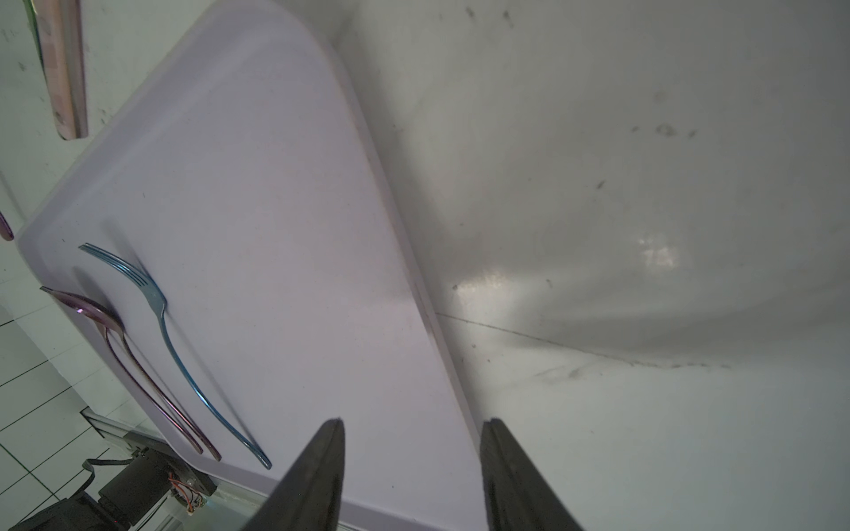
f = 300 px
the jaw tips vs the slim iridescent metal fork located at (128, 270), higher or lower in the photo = lower
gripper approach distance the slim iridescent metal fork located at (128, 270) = 11 cm
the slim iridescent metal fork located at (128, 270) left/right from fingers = 19 cm to the left
